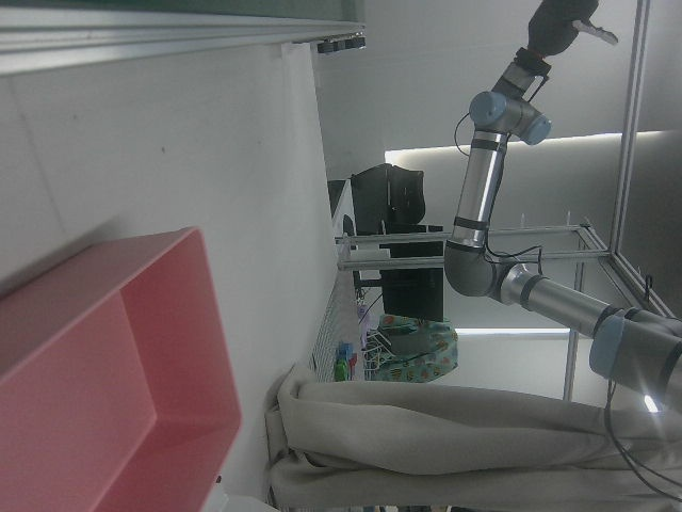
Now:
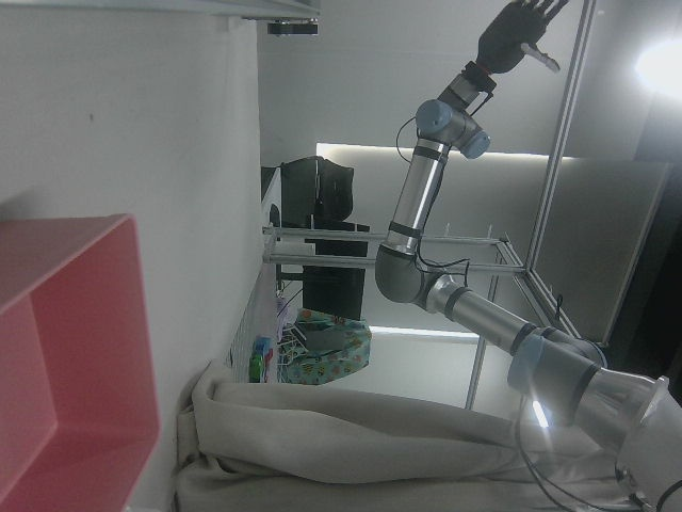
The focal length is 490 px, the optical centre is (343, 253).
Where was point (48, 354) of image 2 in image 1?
[143, 355]
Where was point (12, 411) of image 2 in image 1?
[117, 403]
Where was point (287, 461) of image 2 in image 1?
[369, 454]
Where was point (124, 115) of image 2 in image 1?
[191, 145]
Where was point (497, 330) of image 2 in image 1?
[576, 315]
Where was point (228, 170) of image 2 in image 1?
[294, 185]
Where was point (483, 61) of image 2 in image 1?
[534, 45]
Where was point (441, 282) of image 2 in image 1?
[514, 272]
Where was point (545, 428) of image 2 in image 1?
[637, 413]
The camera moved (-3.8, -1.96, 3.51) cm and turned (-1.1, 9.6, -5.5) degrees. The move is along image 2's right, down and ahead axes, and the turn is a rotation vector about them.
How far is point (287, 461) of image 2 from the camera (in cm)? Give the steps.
Same point in image 1: (369, 454)
Lens distortion: small
Corrected for the turn = (369, 454) rotated by (1.1, -9.6, 5.5) degrees = (268, 442)
Parallax in x = 268 - 287 = -19 px
Pixels from centre = 268 - 343 = -75 px
Depth = (focal length × move right - pixels from centre × move ahead) / parallax = (490 × (-3.8) - (-75) × 3.51) / (-19) = (-1862 - (-263.25)) / (-19) = -1598.75 / (-19) = 84.1 cm
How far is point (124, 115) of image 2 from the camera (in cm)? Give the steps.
Same point in image 1: (191, 145)
Lens distortion: small
Corrected for the turn = (191, 145) rotated by (1.1, -9.6, 5.5) degrees = (107, 108)
Parallax in x = 107 - 124 = -17 px
Pixels from centre = 107 - 343 = -236 px
Depth = (focal length × move right - pixels from centre × move ahead) / parallax = (490 × (-3.8) - (-236) × 3.51) / (-17) = (-1862 - (-828.36)) / (-17) = -1033.64 / (-17) = 60.8 cm
